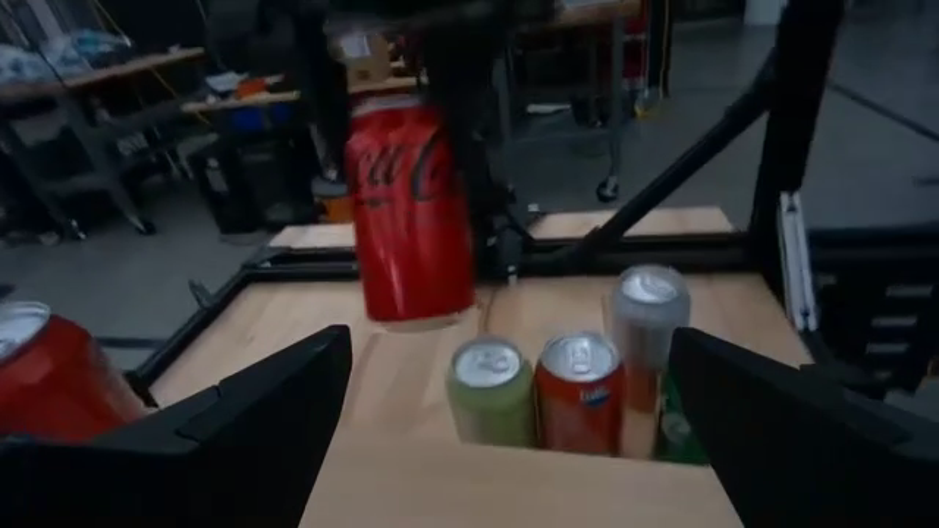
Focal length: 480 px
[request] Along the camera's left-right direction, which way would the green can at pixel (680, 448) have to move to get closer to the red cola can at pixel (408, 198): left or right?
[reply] Left.
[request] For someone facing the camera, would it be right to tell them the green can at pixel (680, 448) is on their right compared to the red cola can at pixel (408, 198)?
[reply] No.
